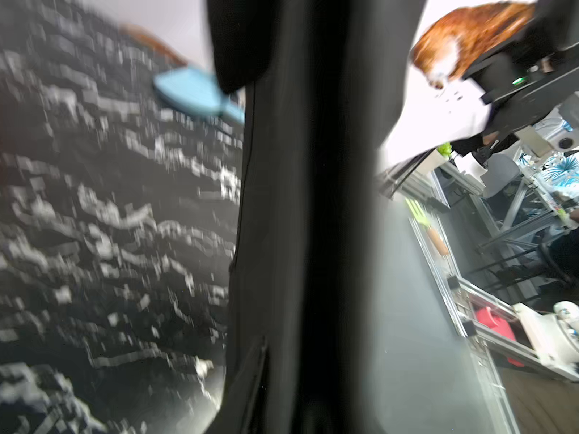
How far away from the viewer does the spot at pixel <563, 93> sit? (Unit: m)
Somewhere near 0.272 meters.

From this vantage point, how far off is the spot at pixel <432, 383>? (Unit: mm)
424 millimeters from the camera.

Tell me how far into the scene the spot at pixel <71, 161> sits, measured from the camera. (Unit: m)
Roughly 0.321 meters from the viewpoint.

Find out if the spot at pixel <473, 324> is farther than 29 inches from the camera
No

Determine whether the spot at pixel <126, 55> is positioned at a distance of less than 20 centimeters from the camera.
No

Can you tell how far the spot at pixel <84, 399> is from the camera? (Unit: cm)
I'd say 22.0 centimeters.

